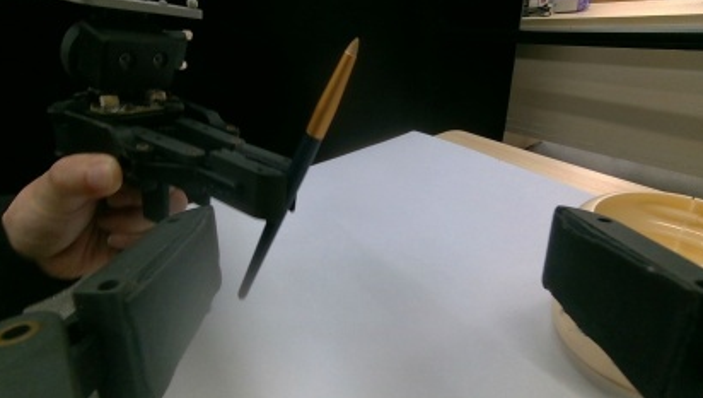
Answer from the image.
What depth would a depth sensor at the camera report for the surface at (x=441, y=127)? 1201 millimetres
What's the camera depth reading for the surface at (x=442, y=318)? 300 millimetres
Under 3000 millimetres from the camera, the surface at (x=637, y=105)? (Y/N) Y
